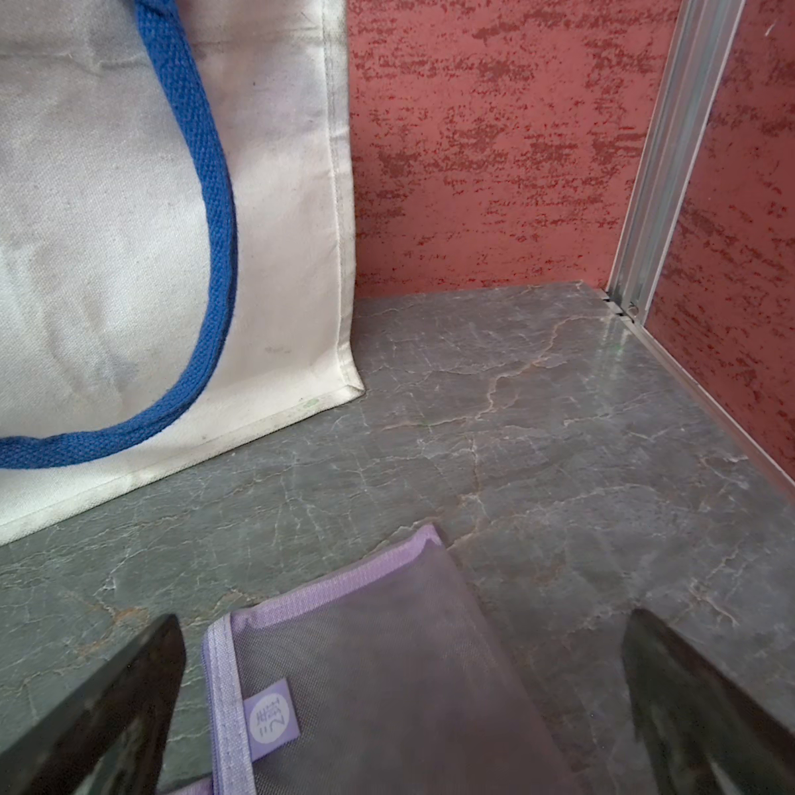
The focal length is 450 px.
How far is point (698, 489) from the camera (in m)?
0.26
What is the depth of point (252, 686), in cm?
18.6
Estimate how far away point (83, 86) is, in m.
0.16
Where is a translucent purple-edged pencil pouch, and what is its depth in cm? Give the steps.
Position in the image: (365, 686)
Endpoints: (205, 666), (508, 659)
Size in the image = sqrt((508 - 205)**2 + (666 - 659)**2) = 303 px
Actual size ~ 13.0 cm
Depth = focal length * actual size / size in the image = 450 * 13.0 / 303 = 19.3 cm
